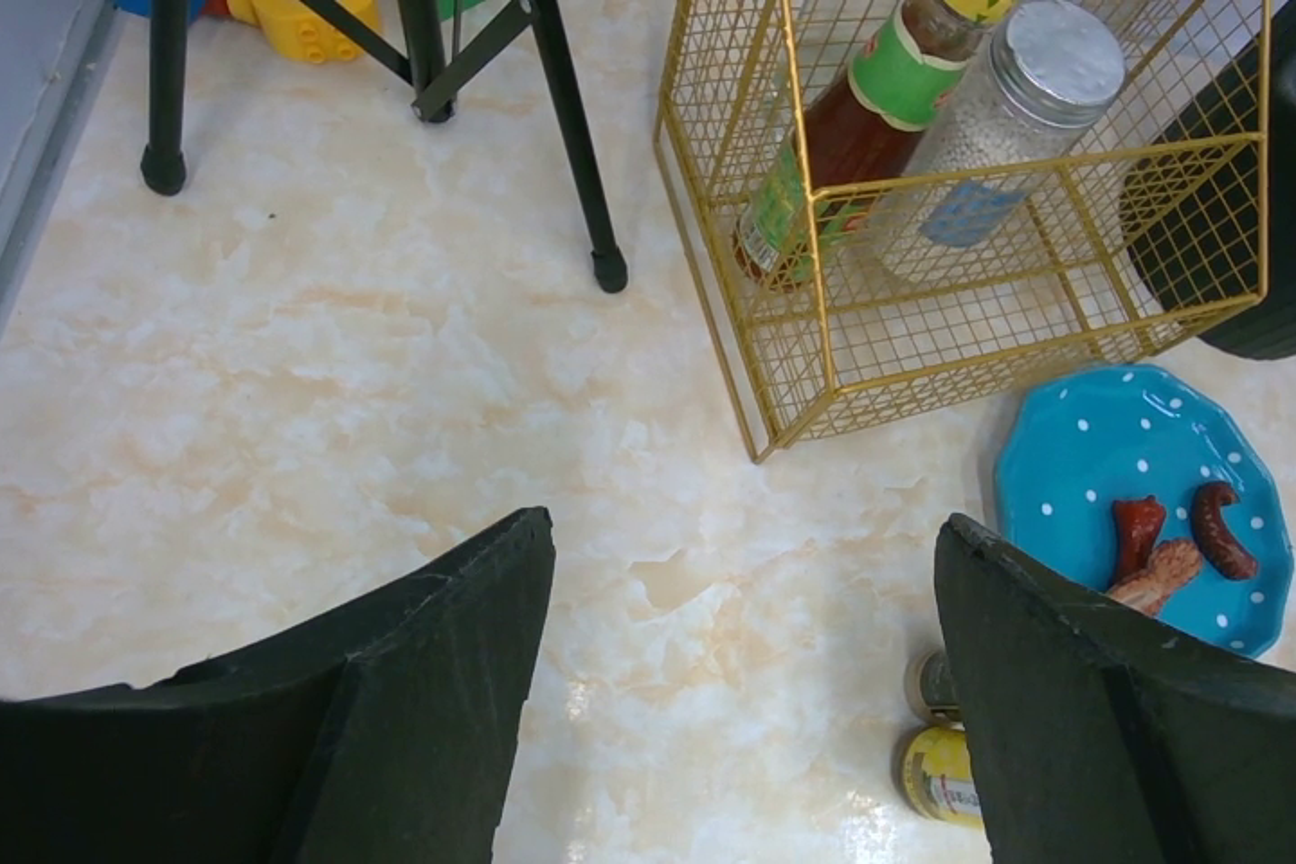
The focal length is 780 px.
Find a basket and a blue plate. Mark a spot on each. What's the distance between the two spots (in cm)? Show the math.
Basket: pixel (873, 346), depth ≈ 47.2 cm
Blue plate: pixel (1118, 436), depth ≈ 48.3 cm
Offset in the image plane ≈ 16.4 cm
Depth offset = 48.3 − 47.2 = 1.1 cm
Straight-line distance = √(offset in the image plane² + depth offset²) = √(16.4² + 1.1²) = 16.4 cm
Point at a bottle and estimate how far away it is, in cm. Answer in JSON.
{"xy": [868, 117], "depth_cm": 31.0}
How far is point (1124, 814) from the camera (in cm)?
7.6
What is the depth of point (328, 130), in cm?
43.3
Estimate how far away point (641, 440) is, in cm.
41.9
